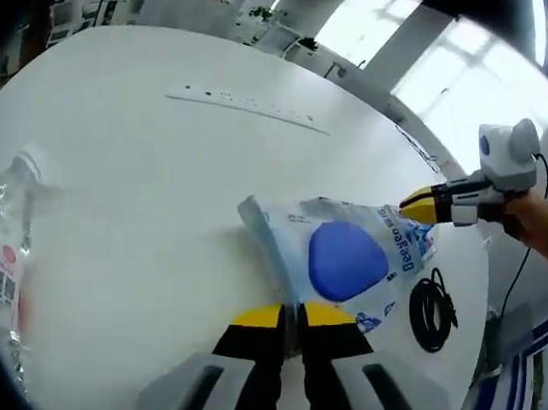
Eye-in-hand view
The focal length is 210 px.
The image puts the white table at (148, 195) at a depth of 14.0 cm.
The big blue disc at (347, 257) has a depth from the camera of 17.8 cm.
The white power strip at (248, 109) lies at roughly 28.9 cm from the camera.
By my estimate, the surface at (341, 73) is 240.8 cm from the camera.
